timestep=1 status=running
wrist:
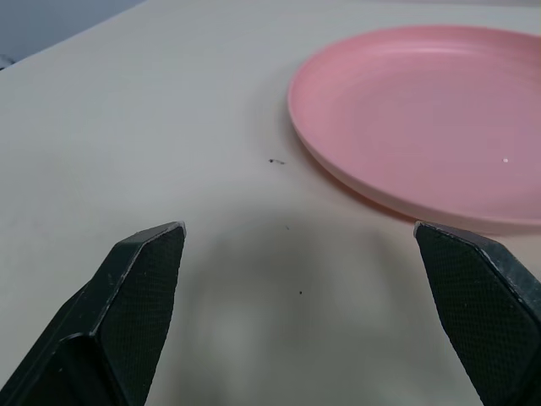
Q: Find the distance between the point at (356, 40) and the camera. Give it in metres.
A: 0.242 metres
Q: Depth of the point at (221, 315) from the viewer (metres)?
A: 0.125 metres
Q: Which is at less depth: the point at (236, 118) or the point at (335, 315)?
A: The point at (335, 315)
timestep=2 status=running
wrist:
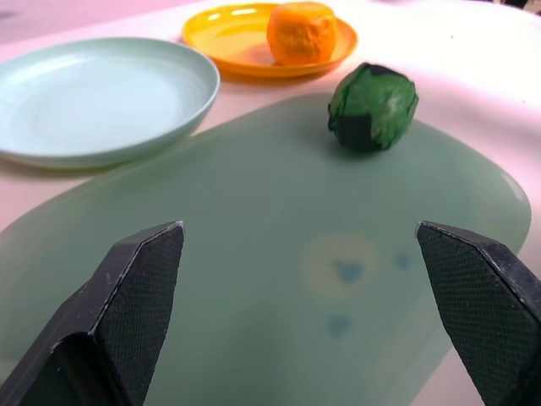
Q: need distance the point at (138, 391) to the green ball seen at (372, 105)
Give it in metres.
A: 0.202 metres
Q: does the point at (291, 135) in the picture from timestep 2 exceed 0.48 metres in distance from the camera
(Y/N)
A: N
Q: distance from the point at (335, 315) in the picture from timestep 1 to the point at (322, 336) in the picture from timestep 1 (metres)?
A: 0.009 metres
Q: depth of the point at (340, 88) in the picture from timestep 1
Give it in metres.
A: 0.227 metres
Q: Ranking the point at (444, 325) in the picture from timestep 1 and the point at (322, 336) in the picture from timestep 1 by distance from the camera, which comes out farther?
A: The point at (322, 336) in the picture from timestep 1
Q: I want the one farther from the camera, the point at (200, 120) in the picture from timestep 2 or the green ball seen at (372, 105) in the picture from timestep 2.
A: The point at (200, 120) in the picture from timestep 2
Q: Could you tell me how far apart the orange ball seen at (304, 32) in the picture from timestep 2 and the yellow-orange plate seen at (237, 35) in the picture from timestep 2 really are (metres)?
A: 0.122 metres
